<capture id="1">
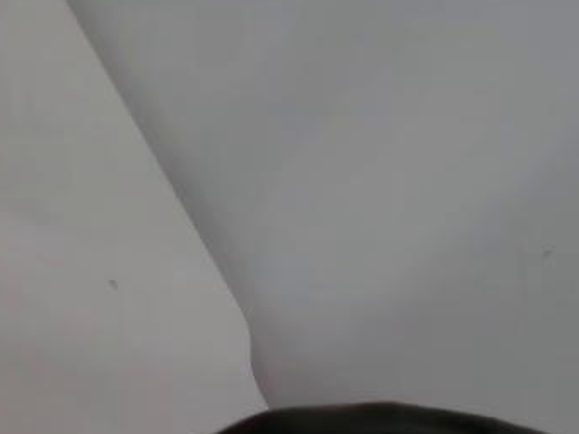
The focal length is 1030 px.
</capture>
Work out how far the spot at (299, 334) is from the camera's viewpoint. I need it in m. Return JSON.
{"result_m": 0.563}
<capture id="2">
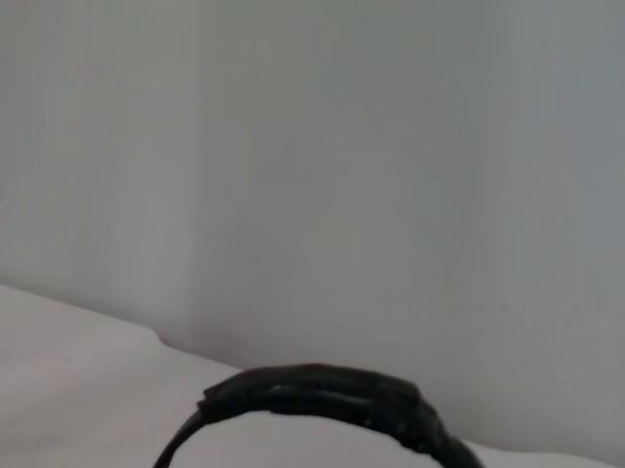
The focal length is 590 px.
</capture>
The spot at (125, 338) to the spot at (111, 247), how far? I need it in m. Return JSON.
{"result_m": 0.109}
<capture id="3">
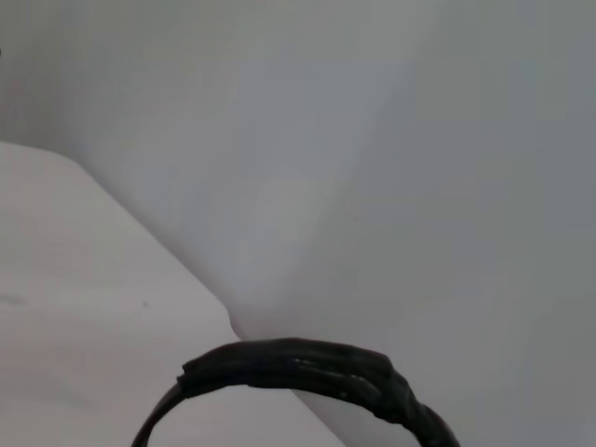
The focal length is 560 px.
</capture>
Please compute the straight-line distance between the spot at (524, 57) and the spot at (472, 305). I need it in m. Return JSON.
{"result_m": 0.190}
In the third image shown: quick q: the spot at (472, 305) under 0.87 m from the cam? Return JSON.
{"result": true}
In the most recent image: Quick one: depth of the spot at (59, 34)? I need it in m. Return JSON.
{"result_m": 0.880}
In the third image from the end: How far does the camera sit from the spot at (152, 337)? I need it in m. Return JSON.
{"result_m": 0.492}
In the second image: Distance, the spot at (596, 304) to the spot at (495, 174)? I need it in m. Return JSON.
{"result_m": 0.110}
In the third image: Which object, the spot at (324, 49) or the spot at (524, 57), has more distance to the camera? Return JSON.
{"result": "spot at (324, 49)"}
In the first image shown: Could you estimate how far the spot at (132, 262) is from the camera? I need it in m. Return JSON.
{"result_m": 0.532}
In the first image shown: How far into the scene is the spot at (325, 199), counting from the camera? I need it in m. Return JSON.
{"result_m": 0.576}
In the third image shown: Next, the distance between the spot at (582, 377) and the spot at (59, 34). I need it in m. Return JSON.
{"result_m": 0.851}
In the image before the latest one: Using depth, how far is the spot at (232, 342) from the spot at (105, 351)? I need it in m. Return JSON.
{"result_m": 0.115}
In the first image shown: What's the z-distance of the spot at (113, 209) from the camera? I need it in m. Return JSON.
{"result_m": 0.560}
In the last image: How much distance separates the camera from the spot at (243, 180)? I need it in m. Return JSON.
{"result_m": 0.601}
